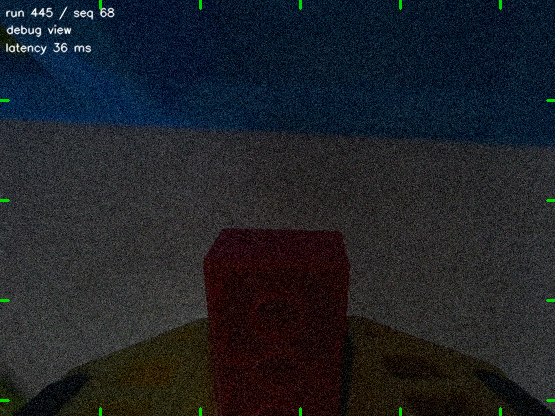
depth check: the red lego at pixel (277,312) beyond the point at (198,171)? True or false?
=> false
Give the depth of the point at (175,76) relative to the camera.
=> approximately 0.117 metres
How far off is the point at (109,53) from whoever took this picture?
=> approximately 0.084 metres
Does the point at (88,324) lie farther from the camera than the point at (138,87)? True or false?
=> true
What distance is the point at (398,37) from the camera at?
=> approximately 0.146 metres
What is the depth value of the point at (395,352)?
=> approximately 0.070 metres
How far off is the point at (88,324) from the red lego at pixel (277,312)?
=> approximately 0.177 metres
